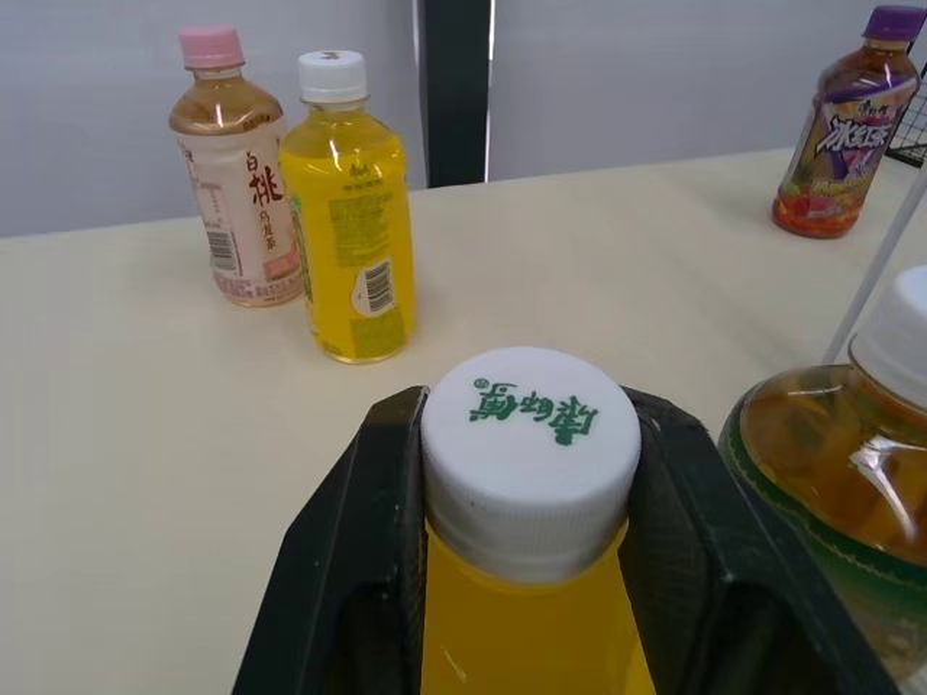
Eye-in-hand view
1. If x runs from the photo's left edge rightward, is the white cap at (529, 430)'s x minus the yellow juice bottle at (342, 159)'s x negative?
no
2. Would `dist(the white cap at (529, 430)) > dist(the yellow juice bottle at (342, 159))` evaluate to true, with dist measured from the camera?
no
3. Suppose the yellow juice bottle at (342, 159) leans over sideways onto the white cap at (529, 430). Which side of the yellow juice bottle at (342, 159) should be propped, left or right, camera's view?
right
4. A shout from the camera bounces off each object. Which of the white cap at (529, 430) or the yellow juice bottle at (342, 159) sends its echo back quicker?
the white cap
5. Held at the same distance in front of a wrist camera, which would block less of the view, the yellow juice bottle at (342, 159) or the white cap at (529, 430)?
the white cap
